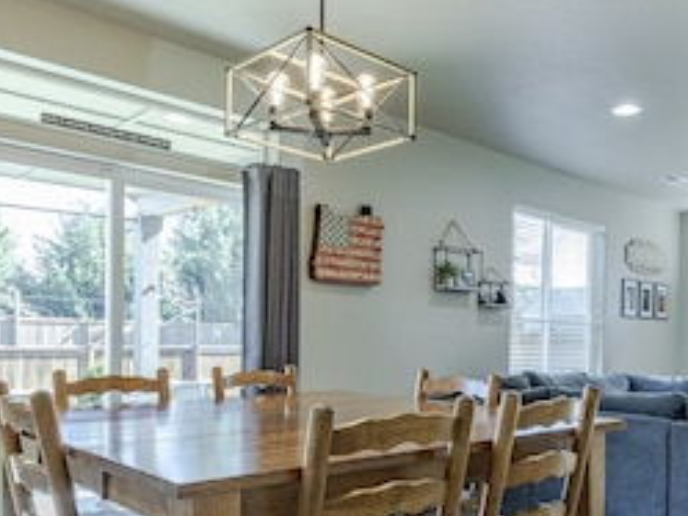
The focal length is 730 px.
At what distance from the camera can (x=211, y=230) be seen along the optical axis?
408cm

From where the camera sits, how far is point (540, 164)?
600cm

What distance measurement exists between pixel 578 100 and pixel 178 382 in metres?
2.83

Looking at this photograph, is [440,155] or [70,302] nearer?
[70,302]

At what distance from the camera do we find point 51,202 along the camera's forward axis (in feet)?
11.5

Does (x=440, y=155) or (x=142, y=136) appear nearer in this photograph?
(x=142, y=136)

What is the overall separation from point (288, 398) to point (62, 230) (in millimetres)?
1566

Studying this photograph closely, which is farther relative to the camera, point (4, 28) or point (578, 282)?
point (578, 282)

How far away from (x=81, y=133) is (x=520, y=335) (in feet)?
12.6

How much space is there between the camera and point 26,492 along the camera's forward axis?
1.74 m

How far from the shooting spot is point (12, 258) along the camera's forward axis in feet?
11.2

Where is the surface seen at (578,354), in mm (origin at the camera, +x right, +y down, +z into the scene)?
(2177, 916, 6561)

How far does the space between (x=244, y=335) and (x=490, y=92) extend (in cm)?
198

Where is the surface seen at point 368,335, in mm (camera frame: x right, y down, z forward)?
(172, 517, 4634)

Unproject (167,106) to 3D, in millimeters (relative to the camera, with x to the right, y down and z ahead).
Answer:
(-879, -737, 3896)

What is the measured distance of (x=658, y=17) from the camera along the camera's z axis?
10.9 feet

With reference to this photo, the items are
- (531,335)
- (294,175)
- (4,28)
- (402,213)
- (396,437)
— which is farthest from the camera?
(531,335)

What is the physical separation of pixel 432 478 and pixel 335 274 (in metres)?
2.85

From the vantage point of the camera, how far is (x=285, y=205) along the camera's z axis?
4012 millimetres

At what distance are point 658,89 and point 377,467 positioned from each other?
349 centimetres

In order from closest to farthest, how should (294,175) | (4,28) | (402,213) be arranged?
1. (4,28)
2. (294,175)
3. (402,213)

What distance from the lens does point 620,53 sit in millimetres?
3714

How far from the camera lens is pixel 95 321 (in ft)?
11.8
